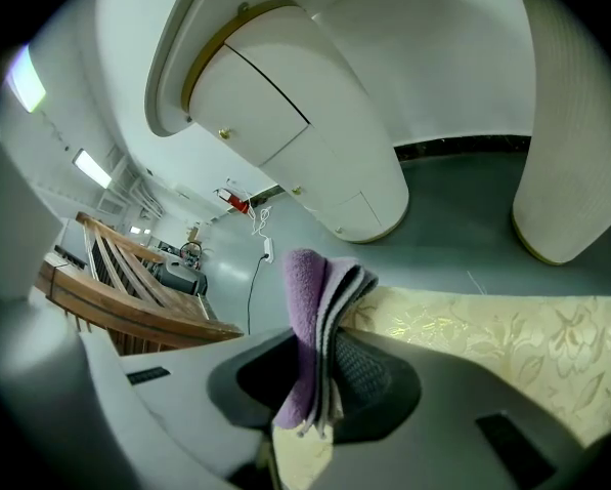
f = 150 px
- At what distance from the camera does the point at column 225, row 291 appear?
- 54.6 in
- Tell me the distance between the point at column 366, row 162 and the point at column 207, row 330.
- 43.3 in
- Please determine how far apart the point at column 225, row 291 and the point at column 454, row 274 are.
- 65.2 in
- Is the point at column 396, row 240 less than 30 in away from where the picture was taken?
- yes
- please estimate depth for the point at column 372, row 171
- 14.5 in
- how far is it the point at column 438, row 196 to the point at column 372, row 171
- 14.4 in
- Under 30 in from the camera, the point at column 454, row 274?
- yes
- Which would the camera see as farther away: the point at column 438, row 196 or the point at column 366, row 162?
- the point at column 438, row 196
